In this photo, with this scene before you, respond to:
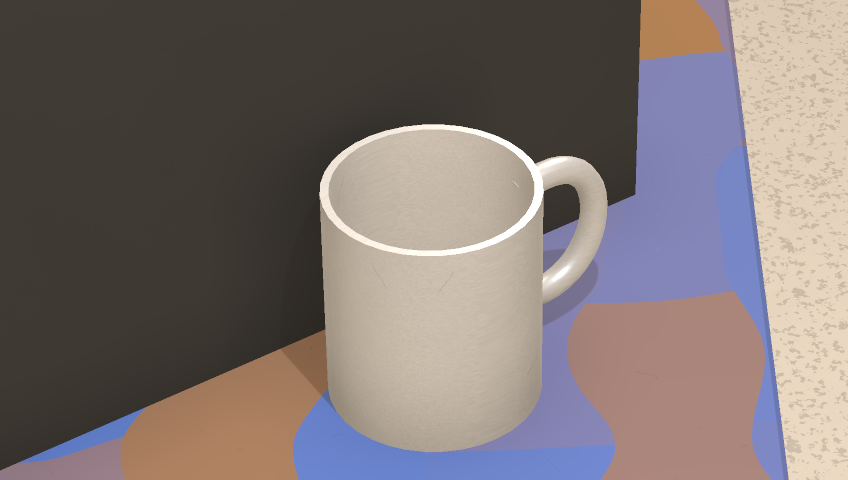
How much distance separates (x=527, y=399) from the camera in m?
1.123

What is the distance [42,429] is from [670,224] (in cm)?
26.0

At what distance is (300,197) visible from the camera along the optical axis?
3.700 ft

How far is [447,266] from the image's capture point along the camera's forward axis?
106.5 centimetres

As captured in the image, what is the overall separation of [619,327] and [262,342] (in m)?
0.130

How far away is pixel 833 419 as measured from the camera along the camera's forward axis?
2.203 m

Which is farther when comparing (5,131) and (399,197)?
(399,197)

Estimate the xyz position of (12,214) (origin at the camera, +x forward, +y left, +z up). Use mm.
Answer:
(1054, 135, 8)

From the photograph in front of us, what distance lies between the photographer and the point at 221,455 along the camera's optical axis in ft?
3.654

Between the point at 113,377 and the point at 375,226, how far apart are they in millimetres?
107

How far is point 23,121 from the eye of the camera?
1.037 metres

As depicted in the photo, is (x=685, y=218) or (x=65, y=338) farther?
(x=685, y=218)

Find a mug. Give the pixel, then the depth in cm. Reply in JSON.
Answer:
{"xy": [450, 310], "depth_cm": 107.7}

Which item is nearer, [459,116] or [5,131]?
[5,131]

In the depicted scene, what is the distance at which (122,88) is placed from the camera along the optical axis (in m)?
1.055

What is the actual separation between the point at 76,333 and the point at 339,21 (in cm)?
14.0

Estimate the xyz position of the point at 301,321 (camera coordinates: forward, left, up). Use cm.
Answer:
(116.0, 4.4, -3.0)

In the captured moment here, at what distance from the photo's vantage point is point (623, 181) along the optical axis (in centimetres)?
122.5
